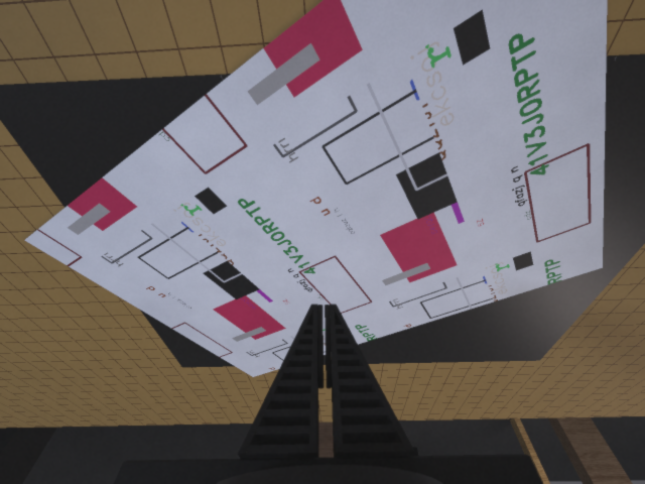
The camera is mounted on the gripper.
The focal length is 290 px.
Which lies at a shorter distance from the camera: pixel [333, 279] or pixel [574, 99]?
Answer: pixel [574, 99]
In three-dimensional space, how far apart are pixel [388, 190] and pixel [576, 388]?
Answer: about 13.3 inches
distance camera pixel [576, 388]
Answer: about 12.1 inches
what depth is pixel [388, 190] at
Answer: about 6.0 inches
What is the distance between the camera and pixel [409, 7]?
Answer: about 4.1 inches
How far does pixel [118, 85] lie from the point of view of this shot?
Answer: about 4.7 inches
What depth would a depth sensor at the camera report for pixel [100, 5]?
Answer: about 4.1 inches
